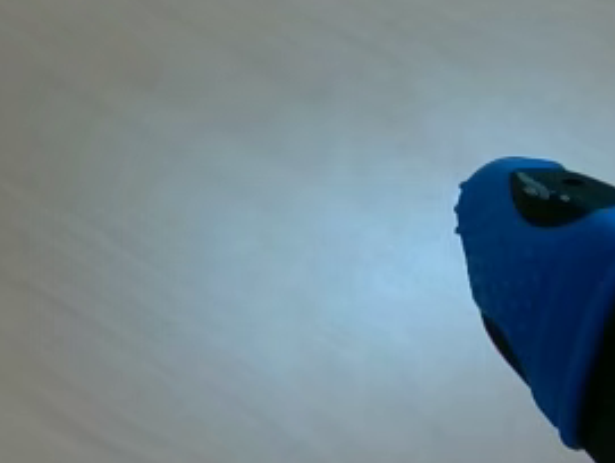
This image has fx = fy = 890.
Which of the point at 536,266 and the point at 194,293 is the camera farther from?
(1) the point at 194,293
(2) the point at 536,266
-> (1) the point at 194,293
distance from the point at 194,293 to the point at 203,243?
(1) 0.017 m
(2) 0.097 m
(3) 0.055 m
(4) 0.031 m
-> (1) 0.017 m
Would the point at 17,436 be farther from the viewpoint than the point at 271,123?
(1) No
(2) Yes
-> (1) No
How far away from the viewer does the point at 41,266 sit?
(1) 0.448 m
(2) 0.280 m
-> (2) 0.280 m
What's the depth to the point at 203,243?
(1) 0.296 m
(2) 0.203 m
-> (1) 0.296 m
